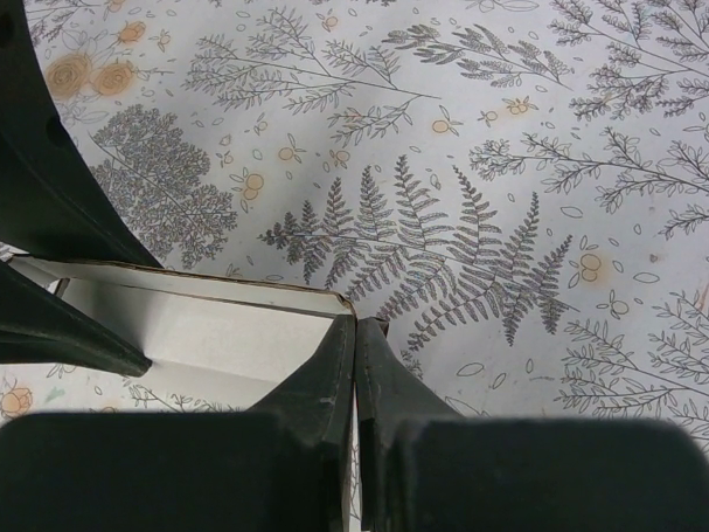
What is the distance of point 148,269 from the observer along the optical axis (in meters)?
0.175

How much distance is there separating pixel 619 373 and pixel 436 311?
0.276ft

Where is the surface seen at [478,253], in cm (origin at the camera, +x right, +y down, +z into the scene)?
(6.1, -0.6, 24.9)

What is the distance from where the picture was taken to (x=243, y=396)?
0.179 metres

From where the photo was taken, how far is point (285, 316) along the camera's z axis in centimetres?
16.6

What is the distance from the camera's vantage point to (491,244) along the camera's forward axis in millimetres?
249

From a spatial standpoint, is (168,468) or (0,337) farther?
(0,337)

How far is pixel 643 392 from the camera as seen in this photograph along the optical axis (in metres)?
0.213

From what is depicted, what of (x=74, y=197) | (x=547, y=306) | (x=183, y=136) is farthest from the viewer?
(x=183, y=136)

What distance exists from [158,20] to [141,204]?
0.145m

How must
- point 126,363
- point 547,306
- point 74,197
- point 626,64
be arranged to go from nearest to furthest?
point 74,197 → point 126,363 → point 547,306 → point 626,64

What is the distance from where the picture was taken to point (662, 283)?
22.6 centimetres

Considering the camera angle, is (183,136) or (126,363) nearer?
(126,363)

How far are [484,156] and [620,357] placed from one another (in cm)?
11.9

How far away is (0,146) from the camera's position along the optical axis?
5.03 inches

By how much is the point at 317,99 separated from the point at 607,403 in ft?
0.730

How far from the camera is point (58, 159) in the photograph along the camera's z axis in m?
0.143

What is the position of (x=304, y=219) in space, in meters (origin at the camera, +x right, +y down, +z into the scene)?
(-0.027, -0.025, 0.275)

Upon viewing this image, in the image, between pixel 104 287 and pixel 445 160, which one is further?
pixel 445 160

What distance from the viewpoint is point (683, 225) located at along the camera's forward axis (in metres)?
0.233

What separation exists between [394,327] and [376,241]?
0.047 meters

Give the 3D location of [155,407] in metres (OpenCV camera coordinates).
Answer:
(-0.101, 0.072, 0.256)

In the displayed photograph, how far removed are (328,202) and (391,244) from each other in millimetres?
44
